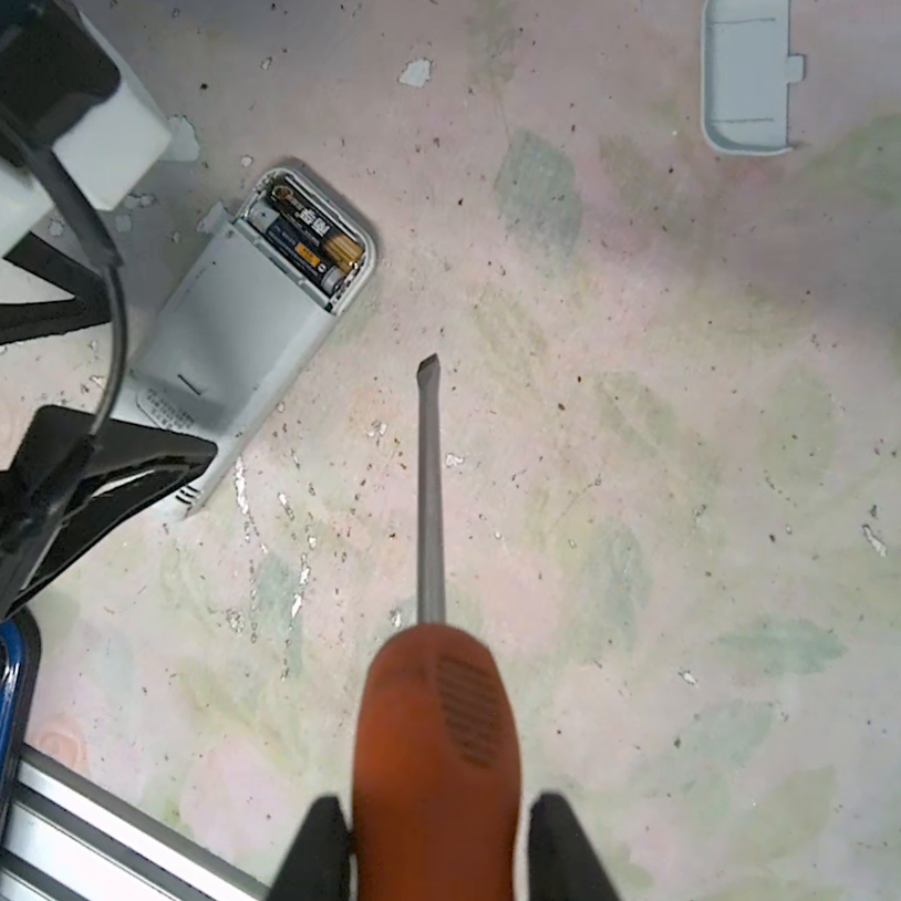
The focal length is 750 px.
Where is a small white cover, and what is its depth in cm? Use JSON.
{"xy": [749, 61], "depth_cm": 26.2}
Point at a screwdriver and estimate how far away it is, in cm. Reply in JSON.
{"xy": [432, 631], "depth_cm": 9.8}
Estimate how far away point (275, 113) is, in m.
0.29
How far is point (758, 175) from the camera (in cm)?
26.5
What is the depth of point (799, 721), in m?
0.27
